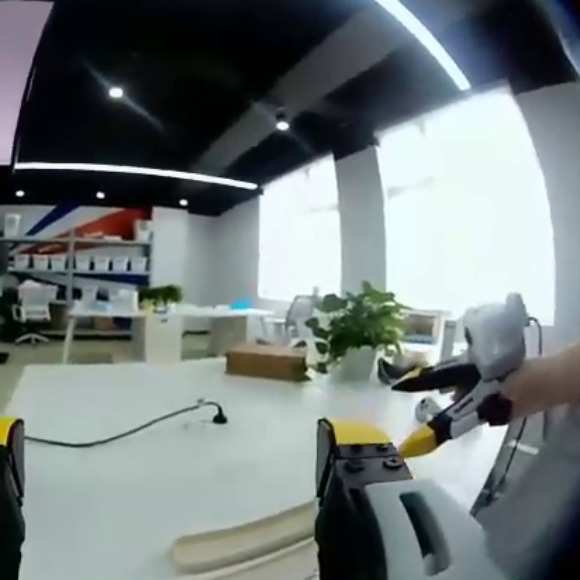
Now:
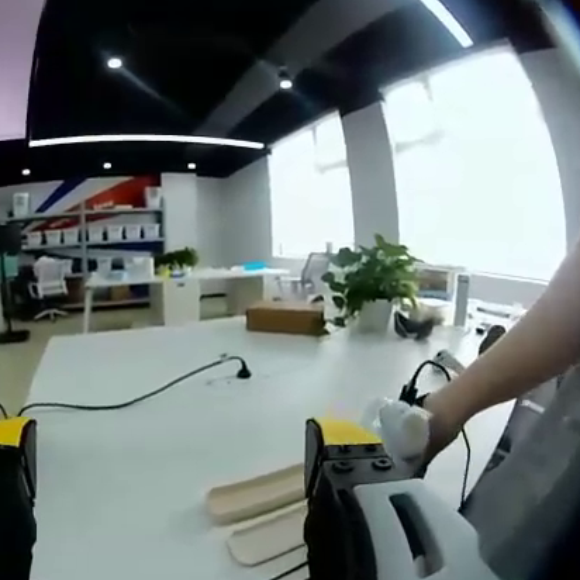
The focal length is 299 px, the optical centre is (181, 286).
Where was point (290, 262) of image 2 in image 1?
[275, 303]
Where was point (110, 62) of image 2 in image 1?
[112, 91]
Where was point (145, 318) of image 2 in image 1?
[126, 353]
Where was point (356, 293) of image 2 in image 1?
[340, 339]
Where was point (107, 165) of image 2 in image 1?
[100, 195]
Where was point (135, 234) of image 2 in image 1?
[122, 266]
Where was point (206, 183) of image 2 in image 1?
[196, 220]
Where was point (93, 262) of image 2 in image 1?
[78, 291]
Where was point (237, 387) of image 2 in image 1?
[213, 433]
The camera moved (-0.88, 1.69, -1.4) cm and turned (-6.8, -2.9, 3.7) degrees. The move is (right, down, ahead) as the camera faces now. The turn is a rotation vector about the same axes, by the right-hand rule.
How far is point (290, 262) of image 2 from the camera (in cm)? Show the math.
In image 1: (275, 303)
Lens distortion: small
Without the rotation = (275, 303) rotated by (6.8, 2.9, -3.7) degrees = (292, 261)
Shift in x = 292 - 290 = 2 px, too small to triangulate
Depth by eye ≈ 422.0 cm
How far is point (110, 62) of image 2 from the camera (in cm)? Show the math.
In image 1: (112, 91)
Lens distortion: too large to triangulate
Depth by eye ≈ 200.9 cm
